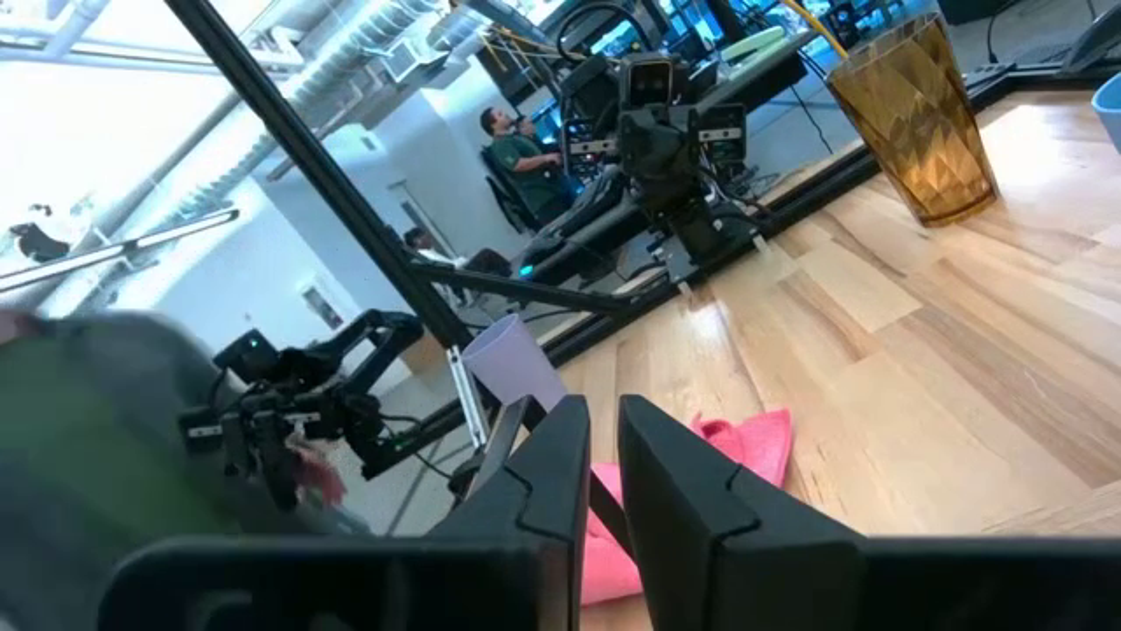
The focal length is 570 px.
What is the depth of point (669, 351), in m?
0.62
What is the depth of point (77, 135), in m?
3.41
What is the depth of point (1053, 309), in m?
0.33
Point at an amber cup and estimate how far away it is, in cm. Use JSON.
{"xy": [911, 114], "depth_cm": 44.8}
